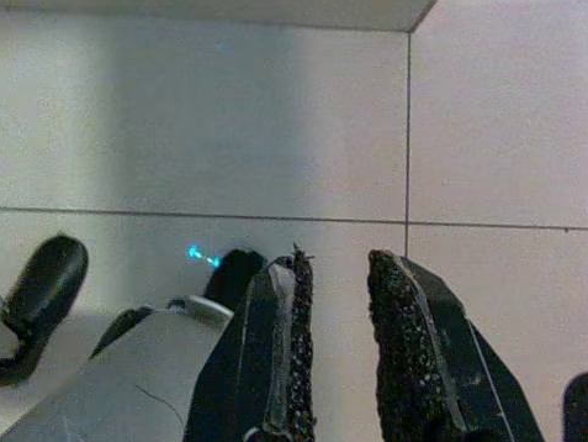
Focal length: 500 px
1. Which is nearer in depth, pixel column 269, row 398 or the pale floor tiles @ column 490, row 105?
Pixel column 269, row 398 is closer.
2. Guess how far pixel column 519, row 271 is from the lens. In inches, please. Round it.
Pixel column 519, row 271 sits about 27 in away.
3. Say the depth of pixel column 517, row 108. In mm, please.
Looks like 692 mm.
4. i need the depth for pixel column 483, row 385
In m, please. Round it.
I'd say 0.07 m.
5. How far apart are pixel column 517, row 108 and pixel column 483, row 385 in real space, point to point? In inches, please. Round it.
Around 28 in.
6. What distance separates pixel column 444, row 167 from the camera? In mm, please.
681 mm, roughly.
